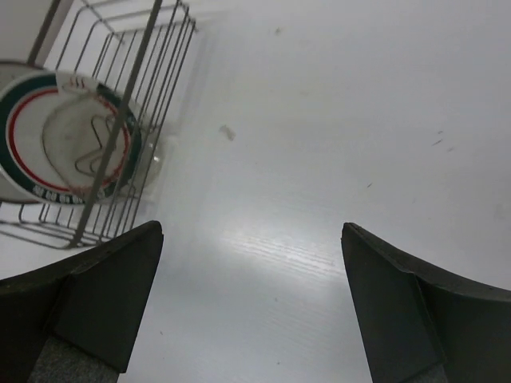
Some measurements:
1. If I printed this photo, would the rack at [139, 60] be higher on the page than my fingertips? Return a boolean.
True.
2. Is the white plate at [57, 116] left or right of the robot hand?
Left.
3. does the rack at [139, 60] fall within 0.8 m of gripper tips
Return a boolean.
True
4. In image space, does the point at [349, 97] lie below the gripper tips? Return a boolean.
False.
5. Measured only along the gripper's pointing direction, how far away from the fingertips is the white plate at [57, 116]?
9.9 in.
